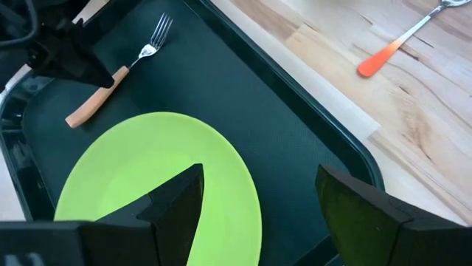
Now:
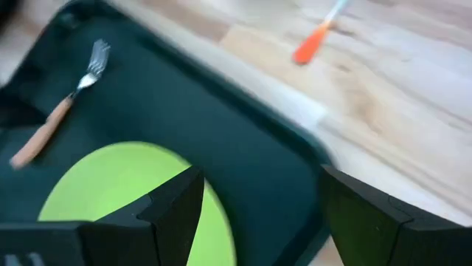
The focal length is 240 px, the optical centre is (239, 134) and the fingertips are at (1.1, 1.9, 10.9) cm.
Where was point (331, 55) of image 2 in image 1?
[395, 75]
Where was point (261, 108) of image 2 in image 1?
[313, 104]
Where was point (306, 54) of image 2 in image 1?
[372, 69]
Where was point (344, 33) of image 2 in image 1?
[410, 56]
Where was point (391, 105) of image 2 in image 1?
[448, 136]
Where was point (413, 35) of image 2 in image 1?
out of view
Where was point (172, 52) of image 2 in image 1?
[232, 30]
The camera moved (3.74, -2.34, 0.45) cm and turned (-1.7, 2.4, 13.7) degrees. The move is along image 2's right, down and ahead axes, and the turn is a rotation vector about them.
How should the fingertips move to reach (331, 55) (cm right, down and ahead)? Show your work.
Match in image 1: (395, 75)
Lens distortion: small
Corrected for the turn = (395, 75) rotated by (1.7, -2.4, -13.7) degrees = (364, 35)
Parallax in x = 364 − 331 = 33 px
Pixels from centre = 364 − 239 = 125 px
Depth = (focal length × move right − pixels from centre × move ahead) / parallax = (240 × 3.74 − 125 × 0.45) / 33 = (897.6 − 56.25) / 33 = 841.35 / 33 = 25.5 cm
Right of the camera ≈ 9.9 cm
Down from the camera ≈ -8.5 cm
Offset = (right, down, depth) − fingertips = (9.9, -8.5, 25.5) − (1.1, 1.9, 10.9) = (8.8, -10.4, 14.6) cm
Would the fingertips close on that exact spot? no
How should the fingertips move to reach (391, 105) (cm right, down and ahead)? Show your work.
Match in image 1: (448, 136)
Lens distortion: small
Corrected for the turn = (448, 136) rotated by (1.7, -2.4, -13.7) degrees = (426, 82)
Parallax in x = 426 − 391 = 35 px
Pixels from centre = 426 − 239 = 187 px
Depth = (focal length × move right − pixels from centre × move ahead) / parallax = (240 × 3.74 − 187 × 0.45) / 35 = (897.6 − 84.15) / 35 = 813.45 / 35 = 23.2 cm
Right of the camera ≈ 14.8 cm
Down from the camera ≈ -2.9 cm
Offset = (right, down, depth) − fingertips = (14.8, -2.9, 23.2) − (1.1, 1.9, 10.9) = (13.7, -4.8, 12.3) cm
Would the fingertips close on that exact spot? no
